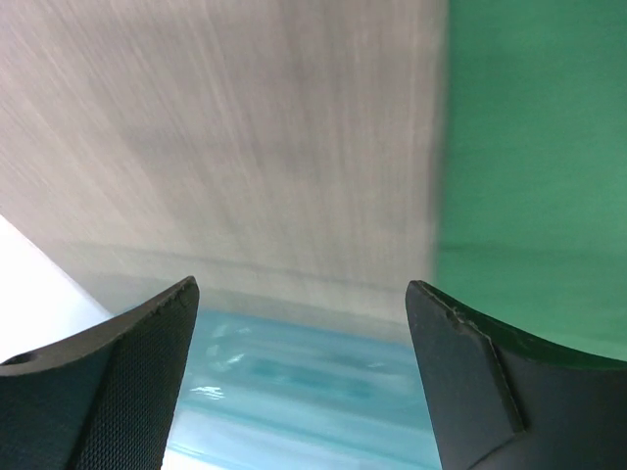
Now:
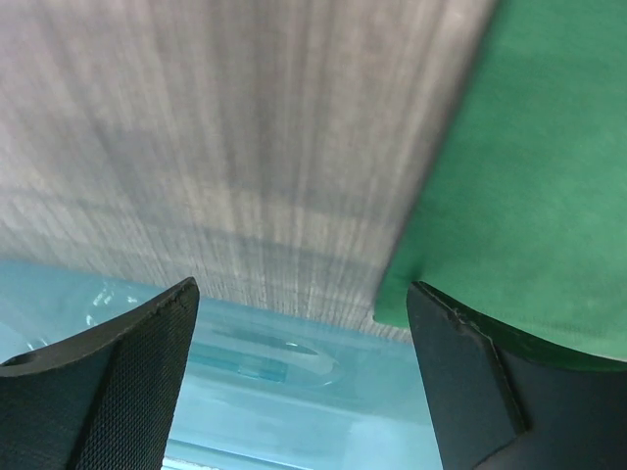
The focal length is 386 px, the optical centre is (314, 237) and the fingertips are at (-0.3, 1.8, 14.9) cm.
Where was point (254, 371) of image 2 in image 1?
[343, 392]
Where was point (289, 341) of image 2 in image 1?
[373, 363]
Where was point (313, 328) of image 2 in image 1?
[390, 349]
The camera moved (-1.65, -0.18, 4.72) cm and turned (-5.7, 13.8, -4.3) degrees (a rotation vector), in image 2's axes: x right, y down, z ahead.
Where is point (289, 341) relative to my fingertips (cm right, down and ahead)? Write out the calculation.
Match in image 1: (373, 363)
Lens distortion: small
Without the rotation = (373, 363) rotated by (5.7, -13.8, 4.3) degrees = (271, 322)
Disparity in y = 322 - 341 = -19 px
Pixels from centre = 322 - 237 = 85 px
Depth = (focal length · move down - pixels from centre · move ahead) / disparity = (386 · (-0.18) - 85 · 4.72) / (-19) = (-69.48 - 401.2) / (-19) = -470.68 / (-19) = 24.8 cm
Right of the camera = (x - centre x) · depth / focal length = (289 - 314) · 24.8 / 386 = -1.6 cm
Down from the camera = (y - centre y) · depth / focal length = (341 - 237) · 24.8 / 386 = 6.7 cm
Offset = (right, down, depth) - fingertips = (-1.6, 6.7, 24.8) - (-0.3, 1.8, 14.9) = (-1.3, 4.9, 9.9) cm
Between the fingers? no
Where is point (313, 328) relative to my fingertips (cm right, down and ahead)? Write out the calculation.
Match in image 1: (390, 349)
Lens distortion: small
Without the rotation = (390, 349) rotated by (5.7, -13.8, 4.3) degrees = (289, 309)
Disparity in x = 289 - 313 = -24 px
Pixels from centre = 289 - 314 = -25 px
Depth = (focal length · move right - pixels from centre · move ahead) / disparity = (386 · (-1.65) - (-25) · 4.72) / (-24) = (-636.9 - (-118)) / (-24) = -518.9 / (-24) = 21.6 cm
Right of the camera = (x - centre x) · depth / focal length = (313 - 314) · 21.6 / 386 = -0.1 cm
Down from the camera = (y - centre y) · depth / focal length = (328 - 237) · 21.6 / 386 = 5.1 cm
Offset = (right, down, depth) - fingertips = (-0.1, 5.1, 21.6) - (-0.3, 1.8, 14.9) = (0.2, 3.3, 6.7) cm
Between the fingers? no
